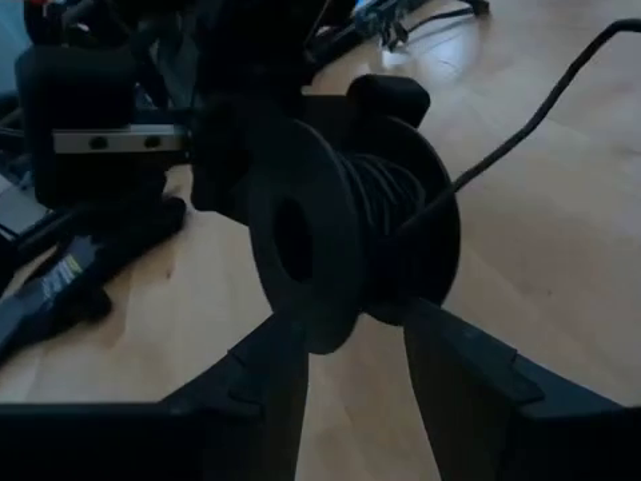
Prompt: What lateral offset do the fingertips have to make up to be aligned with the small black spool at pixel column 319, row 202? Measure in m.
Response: 0.010 to the left

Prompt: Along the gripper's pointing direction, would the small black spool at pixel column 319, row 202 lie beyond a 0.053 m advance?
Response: No

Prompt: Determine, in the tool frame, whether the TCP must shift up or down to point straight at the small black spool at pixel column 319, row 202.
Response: up

